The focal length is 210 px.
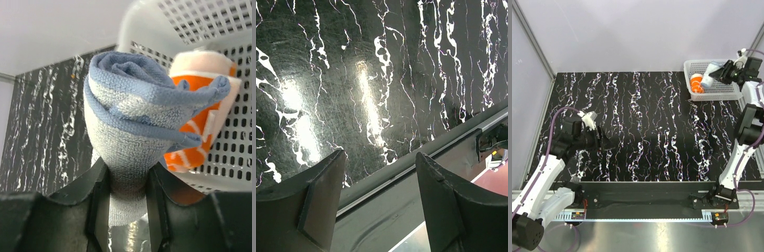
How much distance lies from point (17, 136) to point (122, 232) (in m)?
0.608

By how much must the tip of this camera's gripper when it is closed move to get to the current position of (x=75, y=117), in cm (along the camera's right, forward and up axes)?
(-13.0, 37.5, 4.2)

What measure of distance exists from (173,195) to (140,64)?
7.6cm

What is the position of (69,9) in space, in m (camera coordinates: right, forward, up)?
(-0.094, 0.346, 0.195)

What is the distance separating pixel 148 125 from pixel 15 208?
69mm

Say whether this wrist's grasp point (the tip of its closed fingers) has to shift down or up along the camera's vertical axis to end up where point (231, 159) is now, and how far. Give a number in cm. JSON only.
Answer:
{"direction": "down", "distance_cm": 2.2}

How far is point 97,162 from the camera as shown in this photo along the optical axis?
0.118m

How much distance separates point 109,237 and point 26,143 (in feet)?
1.591

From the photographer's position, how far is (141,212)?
13.9 centimetres

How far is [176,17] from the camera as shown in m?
0.269

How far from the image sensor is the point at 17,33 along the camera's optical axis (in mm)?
474

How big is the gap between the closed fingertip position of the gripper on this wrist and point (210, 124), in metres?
0.131

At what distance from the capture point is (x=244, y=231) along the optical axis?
0.029 m

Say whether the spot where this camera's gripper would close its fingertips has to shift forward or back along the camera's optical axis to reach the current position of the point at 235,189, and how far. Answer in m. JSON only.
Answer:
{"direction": "forward", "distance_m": 0.093}

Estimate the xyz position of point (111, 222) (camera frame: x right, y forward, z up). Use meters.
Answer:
(-0.009, 0.140, -0.066)

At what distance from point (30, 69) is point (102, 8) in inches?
21.85

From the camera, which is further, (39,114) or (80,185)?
(39,114)

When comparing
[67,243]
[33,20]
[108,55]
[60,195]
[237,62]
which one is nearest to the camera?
[67,243]

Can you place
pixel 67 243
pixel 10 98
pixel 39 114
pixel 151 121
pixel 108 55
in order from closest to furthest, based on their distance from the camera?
pixel 67 243
pixel 151 121
pixel 108 55
pixel 39 114
pixel 10 98

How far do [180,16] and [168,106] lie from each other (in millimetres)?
230

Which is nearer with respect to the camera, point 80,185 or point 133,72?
point 80,185

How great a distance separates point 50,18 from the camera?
15.13 inches

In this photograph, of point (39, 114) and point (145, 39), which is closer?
point (145, 39)

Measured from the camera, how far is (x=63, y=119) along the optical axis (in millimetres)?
564

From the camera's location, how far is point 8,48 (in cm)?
58.5

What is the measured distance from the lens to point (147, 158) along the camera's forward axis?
0.343 feet

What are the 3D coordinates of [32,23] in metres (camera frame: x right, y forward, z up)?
(-0.187, 0.416, 0.205)
